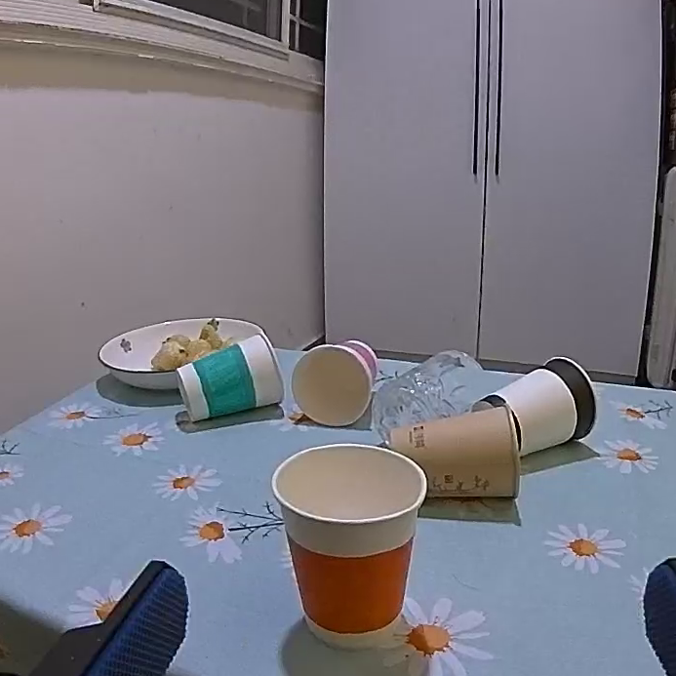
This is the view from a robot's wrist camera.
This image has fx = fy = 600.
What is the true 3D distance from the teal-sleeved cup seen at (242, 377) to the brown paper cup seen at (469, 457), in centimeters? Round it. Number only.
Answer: 25
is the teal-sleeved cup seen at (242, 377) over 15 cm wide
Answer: no
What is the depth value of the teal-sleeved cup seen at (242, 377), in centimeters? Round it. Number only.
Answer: 55
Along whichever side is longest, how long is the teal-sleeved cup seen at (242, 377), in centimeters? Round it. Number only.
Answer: 10
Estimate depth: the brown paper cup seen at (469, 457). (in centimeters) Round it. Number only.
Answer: 41
